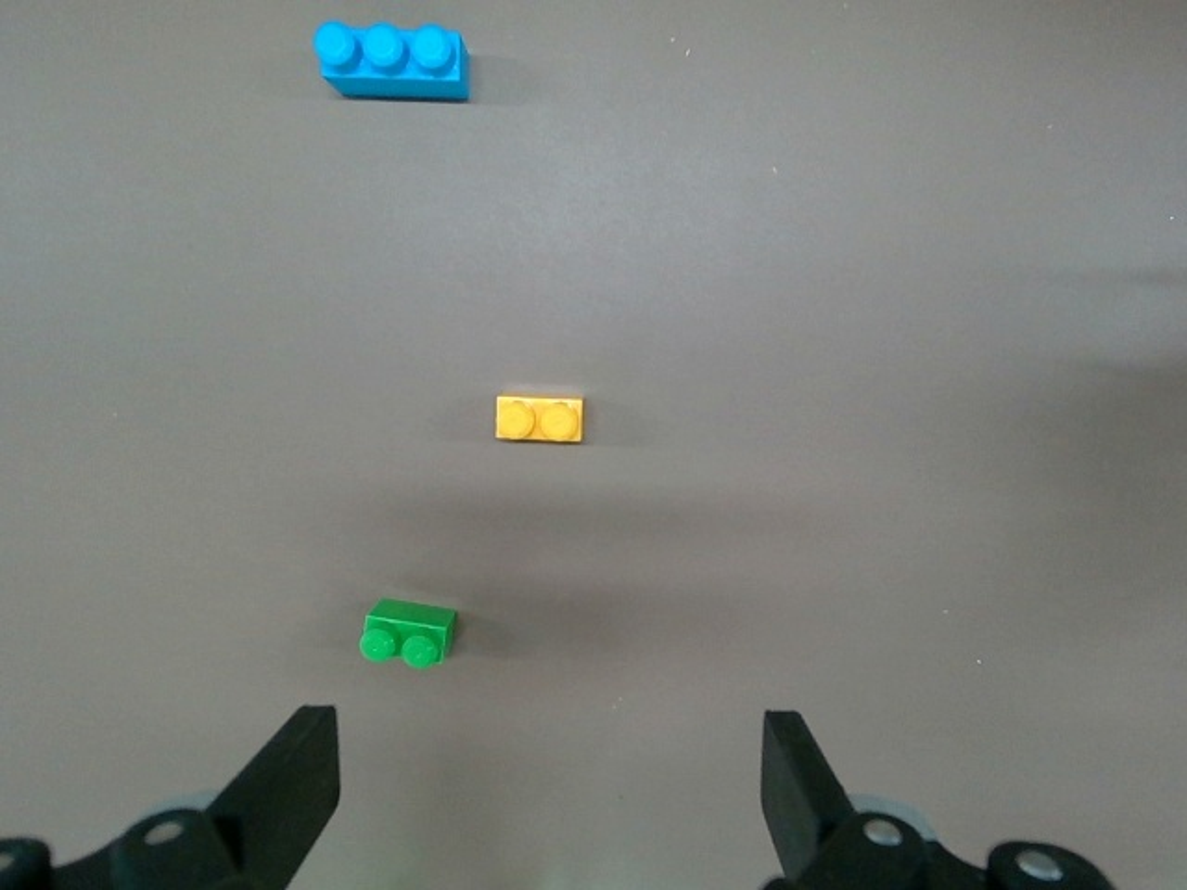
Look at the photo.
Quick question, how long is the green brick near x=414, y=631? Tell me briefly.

6.7 centimetres end to end.

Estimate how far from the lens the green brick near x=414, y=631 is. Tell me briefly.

Roughly 54.1 centimetres.

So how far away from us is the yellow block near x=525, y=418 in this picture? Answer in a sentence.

I'd estimate 52.2 centimetres.

